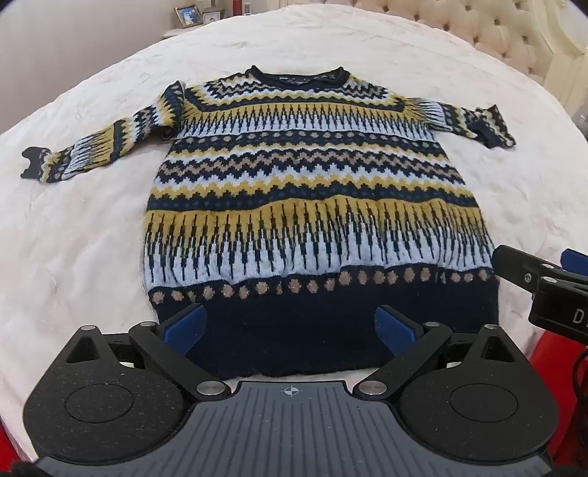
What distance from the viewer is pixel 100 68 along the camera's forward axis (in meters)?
0.90

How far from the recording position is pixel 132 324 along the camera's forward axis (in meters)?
0.19

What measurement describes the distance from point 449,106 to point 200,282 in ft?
1.67

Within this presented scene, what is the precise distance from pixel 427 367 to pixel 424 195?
0.805 feet

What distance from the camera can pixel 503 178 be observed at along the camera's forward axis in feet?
1.06

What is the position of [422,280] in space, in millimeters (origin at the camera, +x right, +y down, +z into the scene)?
(110, 28, 212)

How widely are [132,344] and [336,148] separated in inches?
11.85

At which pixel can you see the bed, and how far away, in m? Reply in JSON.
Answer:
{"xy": [92, 264], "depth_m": 0.214}

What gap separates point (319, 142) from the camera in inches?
12.63

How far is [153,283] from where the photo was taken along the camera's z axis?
205 millimetres

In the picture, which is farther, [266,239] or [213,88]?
[213,88]

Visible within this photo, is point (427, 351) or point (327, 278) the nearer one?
point (427, 351)

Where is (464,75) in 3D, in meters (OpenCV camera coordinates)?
(0.525, -0.521, 0.584)

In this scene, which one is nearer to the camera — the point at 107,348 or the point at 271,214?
the point at 107,348

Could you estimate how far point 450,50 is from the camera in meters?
0.66

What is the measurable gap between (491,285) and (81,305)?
0.38 metres

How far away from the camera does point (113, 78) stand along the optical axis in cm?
46.1

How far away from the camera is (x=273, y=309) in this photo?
0.662 feet

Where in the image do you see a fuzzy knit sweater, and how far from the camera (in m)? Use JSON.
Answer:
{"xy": [316, 206], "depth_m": 0.258}
